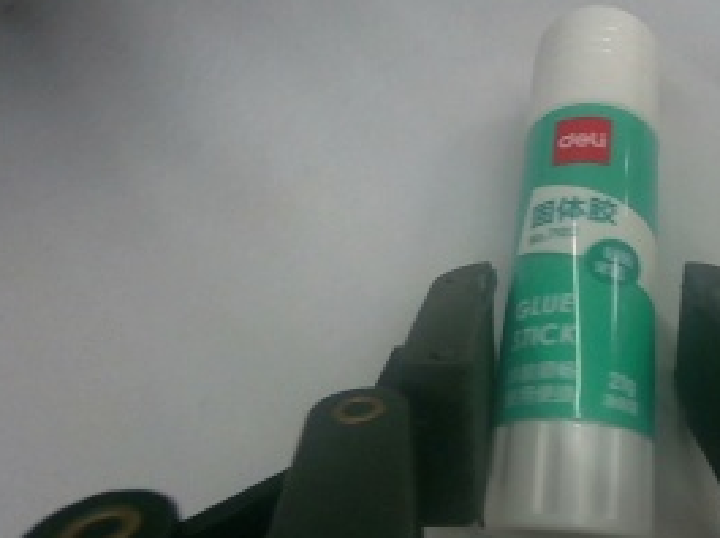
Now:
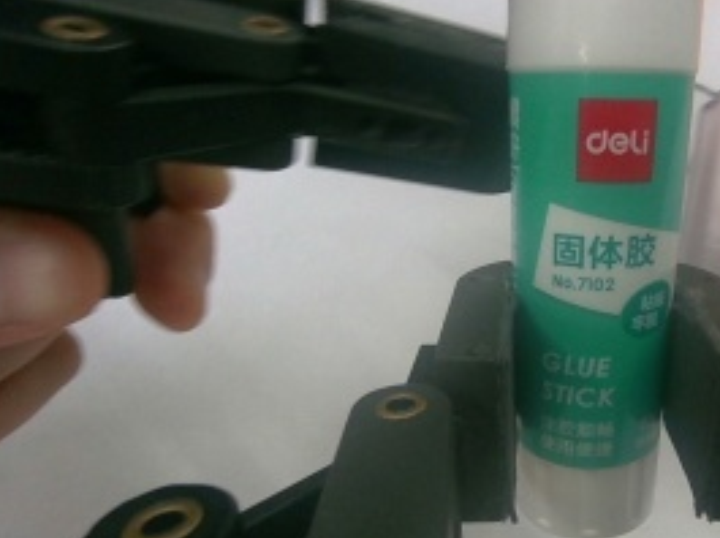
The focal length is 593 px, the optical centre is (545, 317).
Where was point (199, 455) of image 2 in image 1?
[264, 295]
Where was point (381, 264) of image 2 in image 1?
[549, 17]
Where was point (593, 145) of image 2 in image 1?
moved
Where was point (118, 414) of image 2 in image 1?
[120, 211]
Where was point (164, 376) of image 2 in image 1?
[195, 156]
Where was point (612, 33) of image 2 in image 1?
moved
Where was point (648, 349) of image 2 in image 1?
moved
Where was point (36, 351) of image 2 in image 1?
out of view
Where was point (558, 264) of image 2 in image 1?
moved
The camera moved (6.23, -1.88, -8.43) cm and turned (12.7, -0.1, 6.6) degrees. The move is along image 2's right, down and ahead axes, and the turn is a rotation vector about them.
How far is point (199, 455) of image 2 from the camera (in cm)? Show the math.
Same point in image 1: (264, 295)
Lens distortion: small
Without the rotation = (264, 295) rotated by (-12.7, 0.1, -6.6) degrees = (266, 461)
Parallax in x = 266 - 199 = 67 px
Pixels from centre = 266 - 545 = -279 px
Depth = (focal length · move right - pixels from centre · move ahead) / parallax = (593 · 6.23 - (-279) · (-8.43)) / 67 = (3694.39 - 2351.97) / 67 = 1342.42 / 67 = 20.0 cm
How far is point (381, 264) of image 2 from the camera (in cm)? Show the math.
Same point in image 1: (549, 17)
Lens distortion: small
Without the rotation = (549, 17) rotated by (-12.7, 0.1, -6.6) degrees = (525, 169)
Parallax in x = 525 - 381 = 144 px
Pixels from centre = 525 - 545 = -20 px
Depth = (focal length · move right - pixels from centre · move ahead) / parallax = (593 · 6.23 - (-20) · (-8.43)) / 144 = (3694.39 - 168.6) / 144 = 3525.79 / 144 = 24.5 cm
